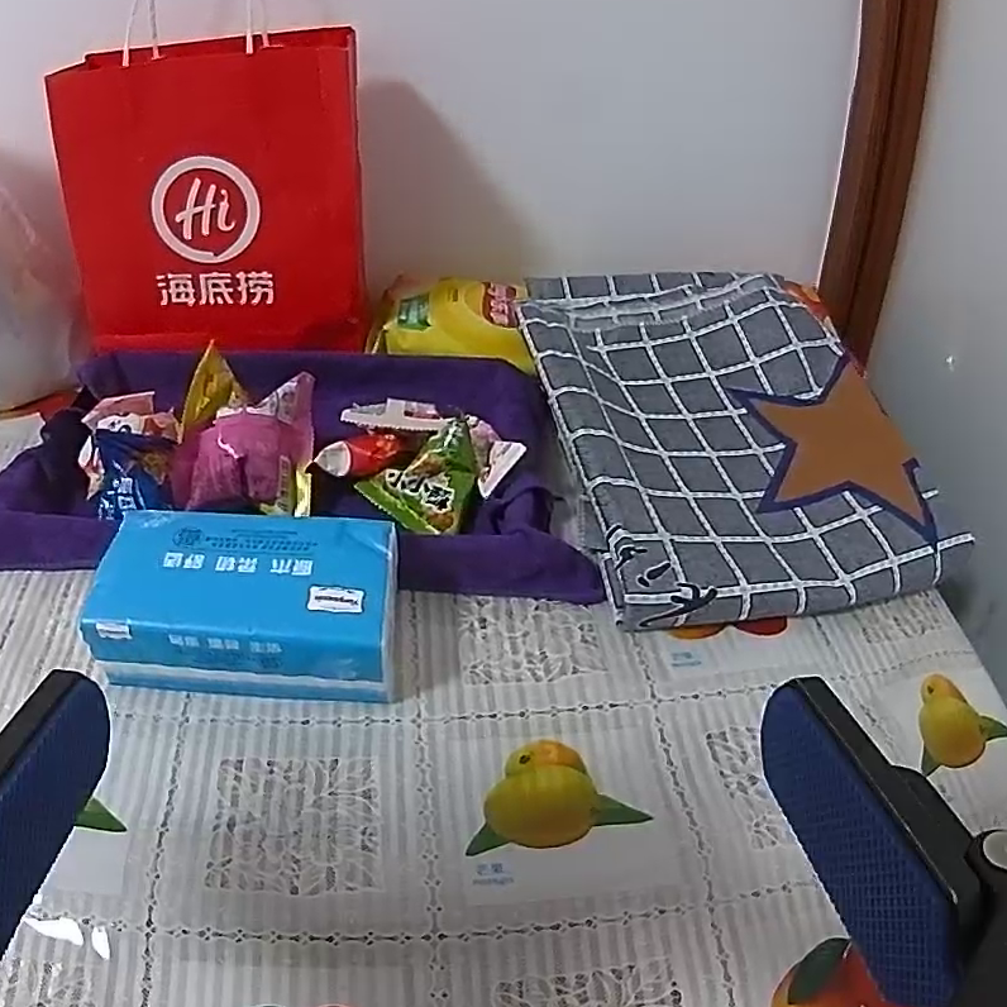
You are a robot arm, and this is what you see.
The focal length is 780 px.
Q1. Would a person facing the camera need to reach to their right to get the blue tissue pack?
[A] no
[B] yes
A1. [B]

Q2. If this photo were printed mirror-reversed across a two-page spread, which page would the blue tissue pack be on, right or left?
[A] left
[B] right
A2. [B]

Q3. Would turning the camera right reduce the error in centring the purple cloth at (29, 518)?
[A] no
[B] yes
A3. [A]

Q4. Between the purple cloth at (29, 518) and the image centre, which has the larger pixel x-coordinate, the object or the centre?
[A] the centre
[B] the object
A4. [A]

